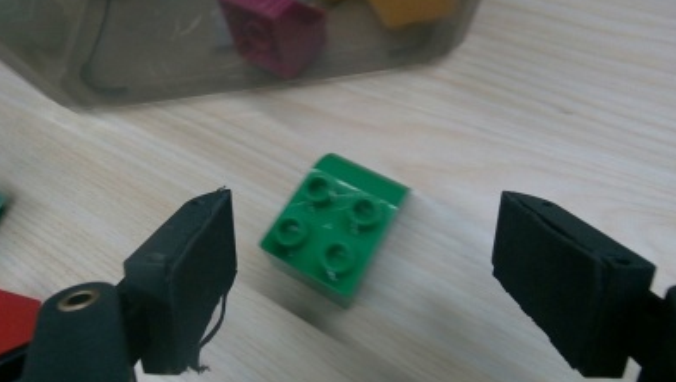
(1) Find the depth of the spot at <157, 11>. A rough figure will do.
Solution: 0.12 m.
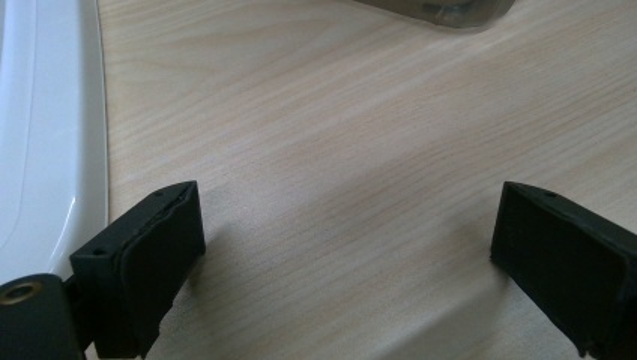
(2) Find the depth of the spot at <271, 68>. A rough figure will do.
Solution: 0.14 m.
